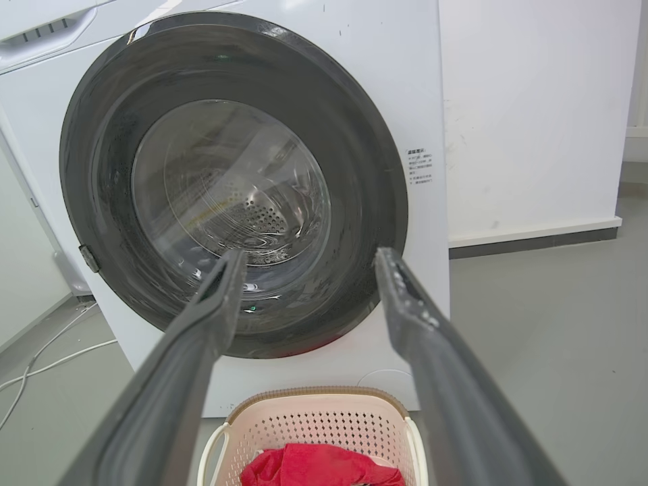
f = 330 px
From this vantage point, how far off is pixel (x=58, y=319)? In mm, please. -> Approximately 1295 millimetres
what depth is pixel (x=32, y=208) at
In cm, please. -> Approximately 118 centimetres
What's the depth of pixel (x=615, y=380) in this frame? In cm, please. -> Approximately 65 centimetres
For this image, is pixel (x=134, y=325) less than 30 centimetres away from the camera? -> No
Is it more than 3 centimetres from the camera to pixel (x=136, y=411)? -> Yes
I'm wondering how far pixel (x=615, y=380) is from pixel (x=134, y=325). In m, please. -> Approximately 0.93 metres
